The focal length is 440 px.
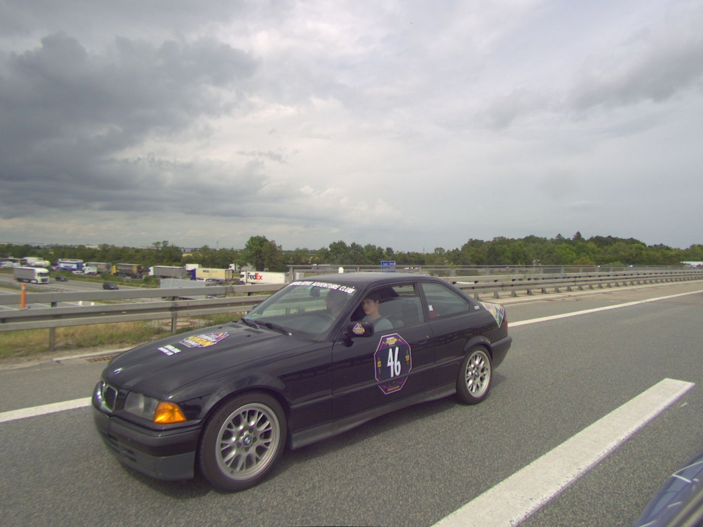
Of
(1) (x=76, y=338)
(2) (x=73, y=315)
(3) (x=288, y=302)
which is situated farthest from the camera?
(1) (x=76, y=338)

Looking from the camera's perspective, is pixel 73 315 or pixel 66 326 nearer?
pixel 73 315

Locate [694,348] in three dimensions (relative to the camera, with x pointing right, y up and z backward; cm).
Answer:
(583, -140, -766)

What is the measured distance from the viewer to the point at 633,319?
11169 mm

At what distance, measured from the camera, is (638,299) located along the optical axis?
54.7ft

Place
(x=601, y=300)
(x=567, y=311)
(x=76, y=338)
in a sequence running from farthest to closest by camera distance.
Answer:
(x=601, y=300), (x=567, y=311), (x=76, y=338)

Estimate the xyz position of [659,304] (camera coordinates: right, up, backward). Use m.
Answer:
(10.55, -1.34, -15.39)

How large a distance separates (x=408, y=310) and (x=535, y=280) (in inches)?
548

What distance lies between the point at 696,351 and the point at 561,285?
15564 mm

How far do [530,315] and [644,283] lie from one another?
1932 centimetres

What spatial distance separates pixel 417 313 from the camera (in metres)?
5.22

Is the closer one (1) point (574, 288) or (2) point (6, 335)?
(2) point (6, 335)

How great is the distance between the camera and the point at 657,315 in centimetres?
1226

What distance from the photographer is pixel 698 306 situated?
1482 cm

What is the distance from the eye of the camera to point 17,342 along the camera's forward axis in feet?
24.5

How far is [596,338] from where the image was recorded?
8.43m

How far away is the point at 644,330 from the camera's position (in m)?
9.53

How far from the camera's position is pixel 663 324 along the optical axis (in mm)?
10475

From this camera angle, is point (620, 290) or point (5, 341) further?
point (620, 290)

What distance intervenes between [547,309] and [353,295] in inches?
400

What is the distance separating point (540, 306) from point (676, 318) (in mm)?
3408

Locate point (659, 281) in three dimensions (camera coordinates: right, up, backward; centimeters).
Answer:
(1973, -111, -2879)

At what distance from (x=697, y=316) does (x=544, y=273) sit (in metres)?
6.95
